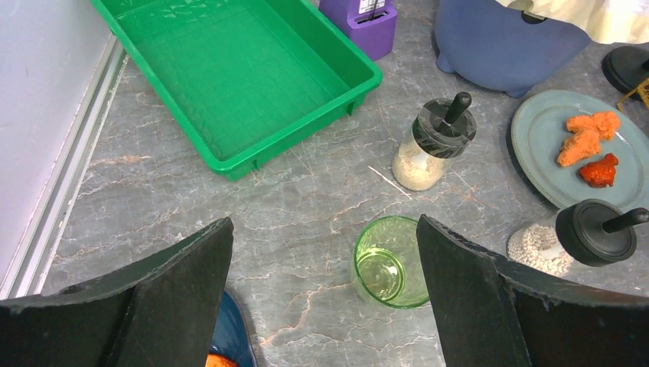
Q1. Is the bottle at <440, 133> too wide for a 4 cm grip?
a. No
b. Yes
A1. b

Q2. Which way, up or down in the image, would the green tray at <258, 73> have to slide to end up at the bottle?
a. up
b. down
A2. b

Q3. To put the teal plate at <539, 133> where the bottle is, should it go right or left in the photo?
a. right
b. left
A3. b

Q4. If the robot picked up the teal plate at <539, 133>, which horizontal direction would it need to carry it to reach the green tray at <258, 73>?
a. right
b. left
A4. b

Q5. Within the camera frame, is the green tray at <258, 73> situated up or down from the teal plate at <539, 133>?
a. down
b. up
A5. b

